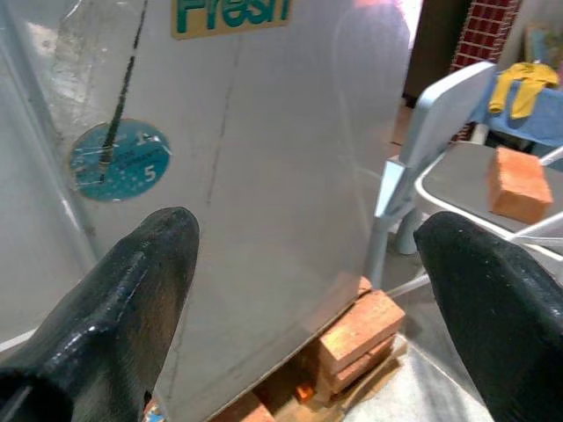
1. Point to a round blue label, then give the depth in cm.
(116, 161), 26.0 cm
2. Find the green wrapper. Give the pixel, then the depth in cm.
I can't find the green wrapper in this picture.
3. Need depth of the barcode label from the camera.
I can't spot any barcode label.
